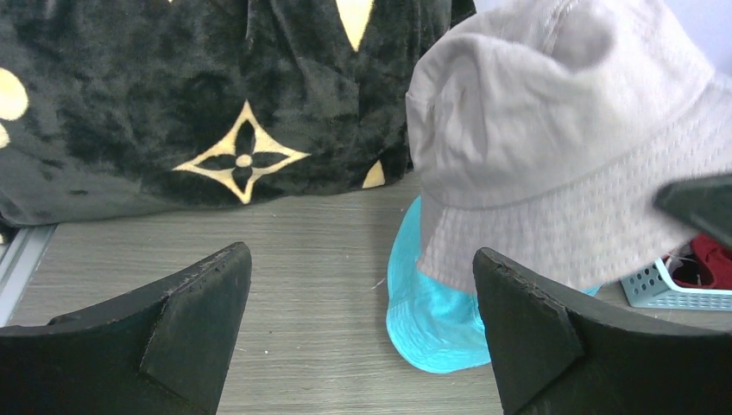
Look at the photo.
Tell me the distance from the viewpoint to point (344, 394).
Approximately 0.413 m.
Report the depth value at point (430, 57).
Approximately 0.262 m.
Which object, point (329, 103) or point (615, 266), has more distance to the camera?
Point (329, 103).
